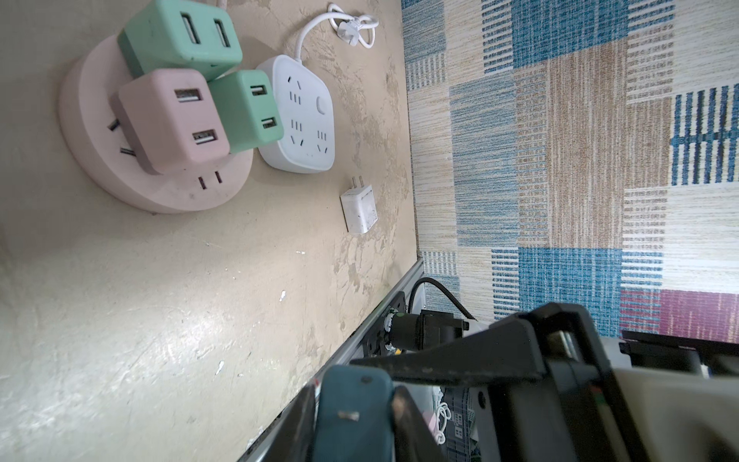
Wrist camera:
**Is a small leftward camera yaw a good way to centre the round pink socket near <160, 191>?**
yes

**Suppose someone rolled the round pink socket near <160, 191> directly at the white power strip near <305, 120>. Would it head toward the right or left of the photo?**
right

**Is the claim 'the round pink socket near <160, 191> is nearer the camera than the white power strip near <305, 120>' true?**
yes

